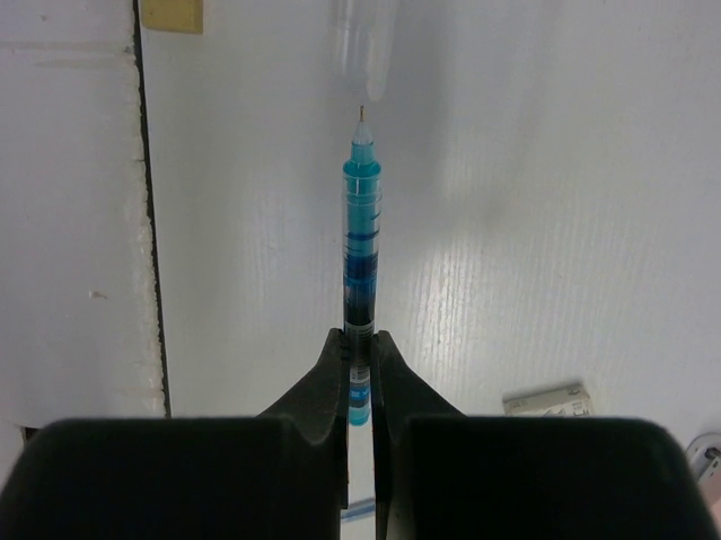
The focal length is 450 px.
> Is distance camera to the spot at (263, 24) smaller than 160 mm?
no
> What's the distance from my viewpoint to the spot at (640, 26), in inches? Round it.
9
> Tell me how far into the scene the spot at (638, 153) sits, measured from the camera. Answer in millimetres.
251
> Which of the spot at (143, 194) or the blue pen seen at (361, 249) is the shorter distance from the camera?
blue pen seen at (361, 249)
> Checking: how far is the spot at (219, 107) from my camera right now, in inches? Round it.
11
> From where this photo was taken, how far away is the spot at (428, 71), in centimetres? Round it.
25
